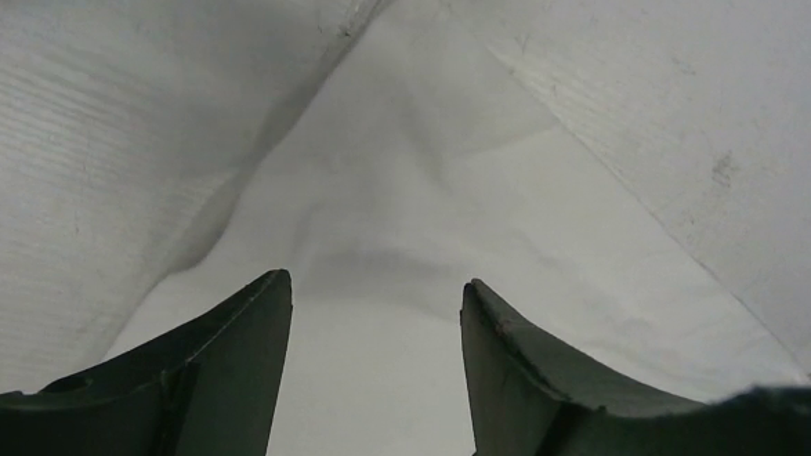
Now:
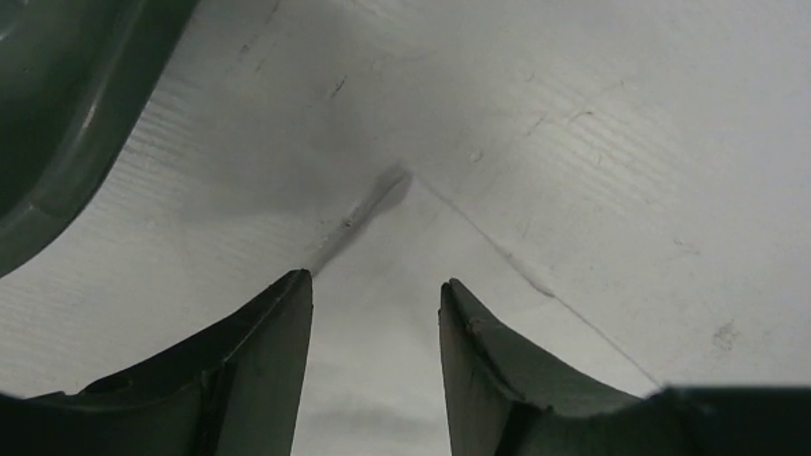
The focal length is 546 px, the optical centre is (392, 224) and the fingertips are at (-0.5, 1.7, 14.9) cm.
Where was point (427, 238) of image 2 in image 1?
[428, 49]
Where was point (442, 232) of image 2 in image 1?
[442, 42]
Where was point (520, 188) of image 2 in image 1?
out of view
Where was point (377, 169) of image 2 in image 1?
out of view
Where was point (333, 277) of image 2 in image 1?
[334, 96]
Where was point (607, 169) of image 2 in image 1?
out of view
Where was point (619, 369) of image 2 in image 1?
[625, 206]
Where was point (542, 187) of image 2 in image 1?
out of view
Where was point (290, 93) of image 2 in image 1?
out of view
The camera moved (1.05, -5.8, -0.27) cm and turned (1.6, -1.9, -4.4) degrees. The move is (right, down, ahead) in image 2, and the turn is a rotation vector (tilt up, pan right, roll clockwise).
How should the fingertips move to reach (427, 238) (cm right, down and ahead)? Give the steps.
In image 1: (428, 49)
Lens distortion: small
Without the rotation = (428, 49) rotated by (-1.6, 1.9, 4.4) degrees = (459, 69)
Disparity in y = 69 − 238 = -169 px
Pixels from centre = 69 − 224 = -155 px
Depth = (focal length × move down − pixels from centre × move ahead) / disparity = (546 × (-5.8) − (-155) × (-0.27)) / (-169) = (-3166.8 − 41.85) / (-169) = -3208.65 / (-169) = 19.0 cm
Right of the camera = (x − centre x) × depth / focal length = (427 − 392) × 19.0 / 546 = 1.2 cm
Down from the camera = (y − centre y) × depth / focal length = (238 − 224) × 19.0 / 546 = 0.5 cm
Offset = (right, down, depth) − fingertips = (1.2, 0.5, 19.0) − (-0.5, 1.7, 14.9) = (1.7, -1.2, 4.1) cm
Would the fingertips close on that exact spot? no
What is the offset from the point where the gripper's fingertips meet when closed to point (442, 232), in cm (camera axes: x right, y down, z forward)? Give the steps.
In image 1: (442, 42)
Lens distortion: small
Without the rotation = (442, 42) rotated by (-1.6, 1.9, 4.4) degrees = (473, 63)
Disparity in y = 63 − 232 = -169 px
Pixels from centre = 63 − 224 = -161 px
Depth = (focal length × move down − pixels from centre × move ahead) / disparity = (546 × (-5.8) − (-161) × (-0.27)) / (-169) = (-3166.8 − 43.47) / (-169) = -3210.27 / (-169) = 19.0 cm
Right of the camera = (x − centre x) × depth / focal length = (442 − 392) × 19.0 / 546 = 1.7 cm
Down from the camera = (y − centre y) × depth / focal length = (232 − 224) × 19.0 / 546 = 0.3 cm
Offset = (right, down, depth) − fingertips = (1.7, 0.3, 19.0) − (-0.5, 1.7, 14.9) = (2.2, -1.4, 4.1) cm
Would the fingertips close on that exact spot? no
